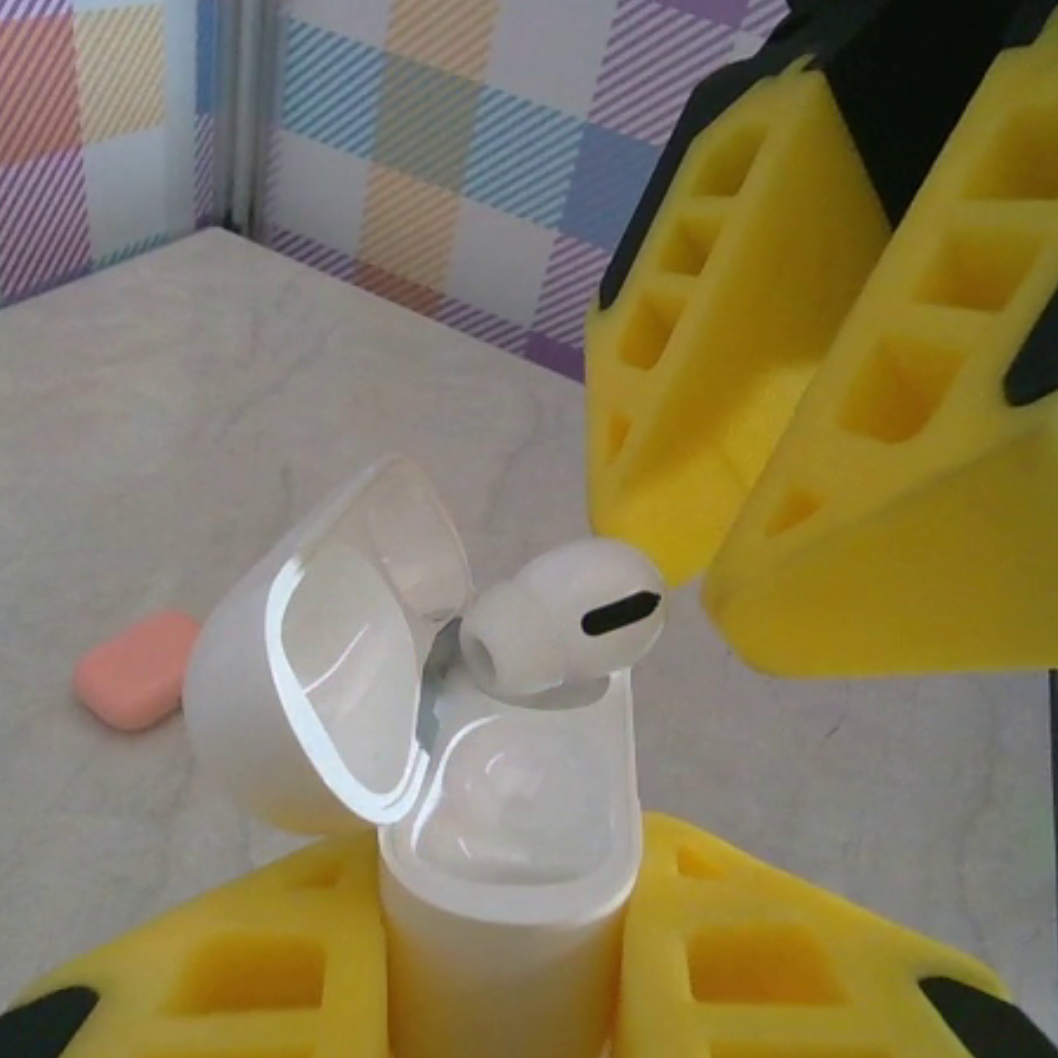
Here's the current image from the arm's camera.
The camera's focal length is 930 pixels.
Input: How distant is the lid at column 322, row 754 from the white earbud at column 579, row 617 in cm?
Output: 4
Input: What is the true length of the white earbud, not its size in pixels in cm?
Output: 2
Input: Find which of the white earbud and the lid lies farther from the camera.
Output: white earbud
